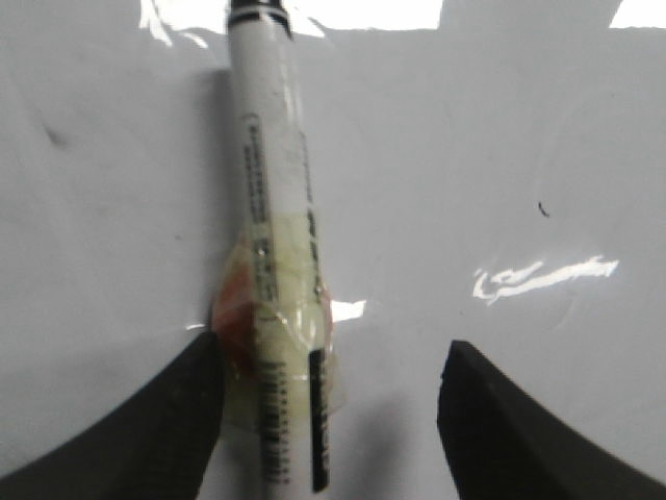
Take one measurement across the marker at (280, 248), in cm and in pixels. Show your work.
Actual span ~ 1.4 cm
Edge pixels: (251, 251), (316, 246)
Apparent span = sqrt((316 - 251)**2 + (251 - 246)**2) = 65 px
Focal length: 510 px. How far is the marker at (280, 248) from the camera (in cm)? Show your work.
Depth = focal length * actual span / apparent span = 510 * 1.4 / 65 = 11.0 cm
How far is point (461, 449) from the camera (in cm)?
10.0
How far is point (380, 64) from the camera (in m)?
0.149
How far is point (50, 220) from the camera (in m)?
0.117
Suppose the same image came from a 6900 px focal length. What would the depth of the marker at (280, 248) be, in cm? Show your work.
Depth = focal length * actual span / apparent span = 6900 * 1.4 / 65 = 148.6 cm
